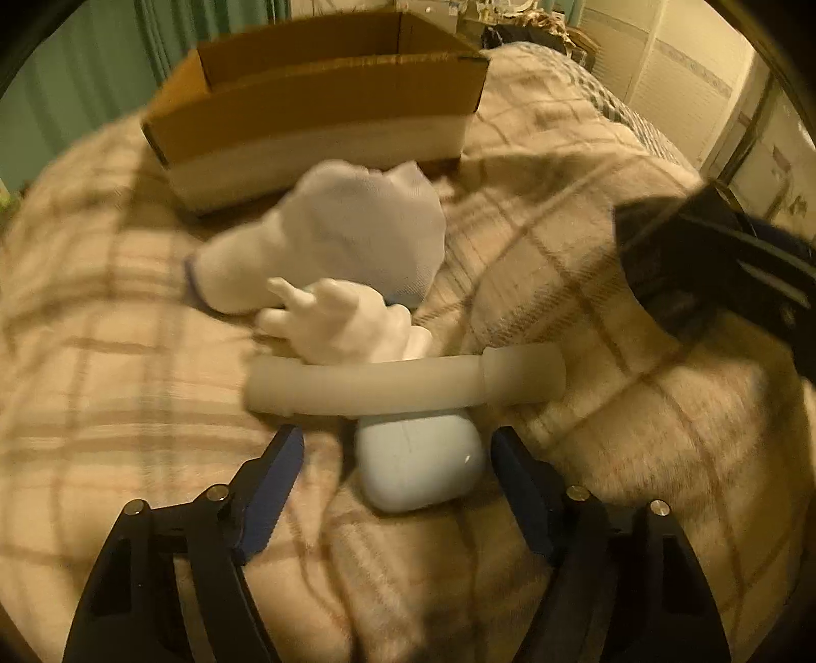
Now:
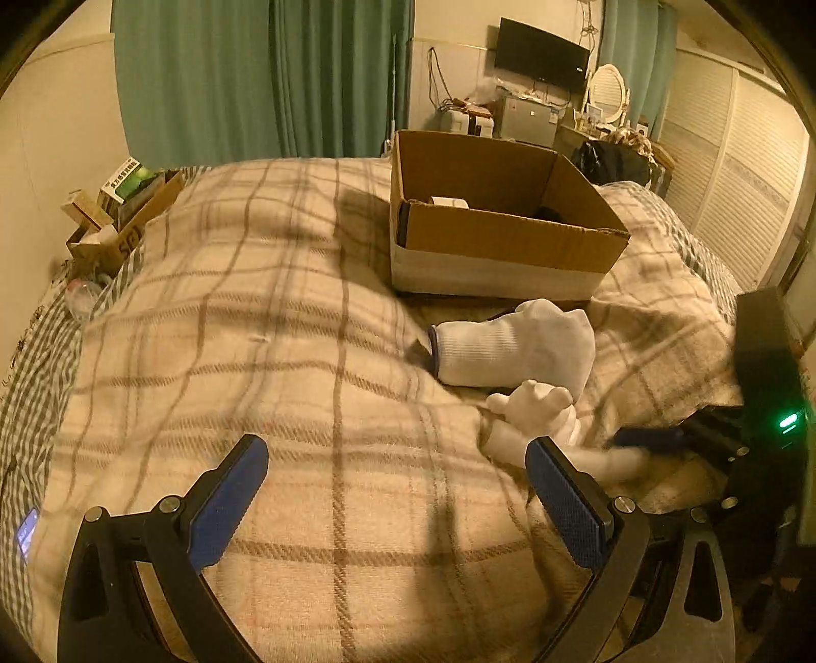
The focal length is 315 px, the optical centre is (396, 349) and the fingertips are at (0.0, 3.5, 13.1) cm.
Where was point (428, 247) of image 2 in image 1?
[192, 155]
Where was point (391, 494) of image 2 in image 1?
[95, 493]
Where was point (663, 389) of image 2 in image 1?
[574, 250]
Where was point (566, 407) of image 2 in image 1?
[357, 311]
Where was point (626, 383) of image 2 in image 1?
[511, 252]
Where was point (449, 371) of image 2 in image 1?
[216, 299]
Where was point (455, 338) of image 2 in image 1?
[209, 257]
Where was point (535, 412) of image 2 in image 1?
[307, 328]
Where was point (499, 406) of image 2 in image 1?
[277, 328]
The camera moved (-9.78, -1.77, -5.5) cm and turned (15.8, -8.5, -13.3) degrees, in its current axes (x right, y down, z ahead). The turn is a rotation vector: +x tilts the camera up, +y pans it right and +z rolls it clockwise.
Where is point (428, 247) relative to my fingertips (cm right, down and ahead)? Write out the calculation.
Match in image 1: (192, 155)
Lens distortion: too large to triangulate
Depth by eye ≈ 22.8 cm
Right of the camera ≈ 2.4 cm
Down from the camera ≈ -7.7 cm
Offset = (right, down, depth) - fingertips = (2.4, -7.7, 22.8) - (0.0, 3.5, 13.1) = (2.4, -11.2, 9.7) cm
Between the fingers? no
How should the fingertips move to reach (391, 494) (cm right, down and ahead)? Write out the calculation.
Match in image 1: (95, 493)
Lens distortion: too large to triangulate
Depth by eye ≈ 11.8 cm
Right of the camera ≈ -0.2 cm
Down from the camera ≈ 5.9 cm
Offset = (right, down, depth) - fingertips = (-0.2, 5.9, 11.8) - (0.0, 3.5, 13.1) = (-0.2, 2.4, -1.3) cm
Between the fingers? no
